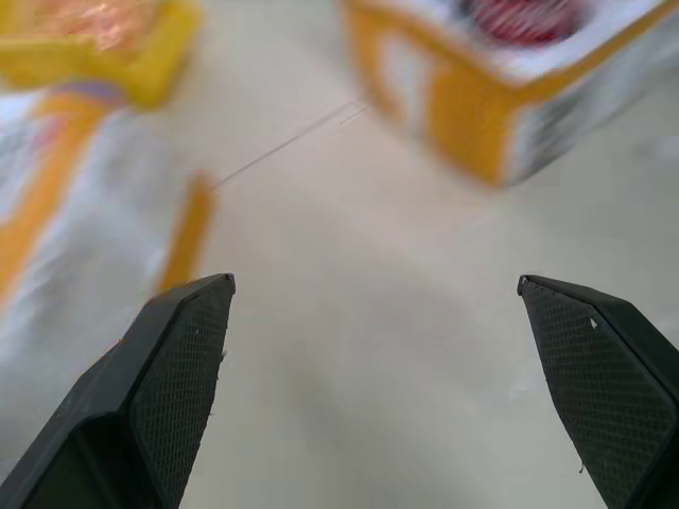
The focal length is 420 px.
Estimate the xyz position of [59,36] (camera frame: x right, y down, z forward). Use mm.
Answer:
(-238, -188, 355)

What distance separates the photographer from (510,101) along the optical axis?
196 millimetres

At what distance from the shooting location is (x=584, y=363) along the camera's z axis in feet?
0.250

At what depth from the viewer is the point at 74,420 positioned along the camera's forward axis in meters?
0.055

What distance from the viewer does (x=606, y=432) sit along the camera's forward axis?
7.0 centimetres

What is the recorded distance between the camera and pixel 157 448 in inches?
2.43

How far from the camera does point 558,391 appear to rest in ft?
0.280

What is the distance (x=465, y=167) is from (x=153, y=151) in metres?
0.189

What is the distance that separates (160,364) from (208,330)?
0.070ft

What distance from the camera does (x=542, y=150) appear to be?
23.3 cm

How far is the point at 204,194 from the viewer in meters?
0.308

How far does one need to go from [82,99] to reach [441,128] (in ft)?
0.711

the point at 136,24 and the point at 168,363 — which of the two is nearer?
the point at 168,363

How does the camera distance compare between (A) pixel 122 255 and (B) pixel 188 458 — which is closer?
(B) pixel 188 458

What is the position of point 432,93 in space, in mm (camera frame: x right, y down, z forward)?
(55, -93, 241)

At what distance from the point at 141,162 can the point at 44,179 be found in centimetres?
4.8

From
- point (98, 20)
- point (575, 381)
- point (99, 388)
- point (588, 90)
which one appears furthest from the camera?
point (98, 20)

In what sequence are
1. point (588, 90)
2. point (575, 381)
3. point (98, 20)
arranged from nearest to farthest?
point (575, 381) → point (588, 90) → point (98, 20)

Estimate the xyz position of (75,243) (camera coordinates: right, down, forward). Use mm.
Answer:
(-122, -5, 194)

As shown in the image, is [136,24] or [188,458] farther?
[136,24]

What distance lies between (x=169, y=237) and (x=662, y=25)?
0.948 ft

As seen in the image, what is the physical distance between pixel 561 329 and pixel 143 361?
78 mm

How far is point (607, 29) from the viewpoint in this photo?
19.8 centimetres
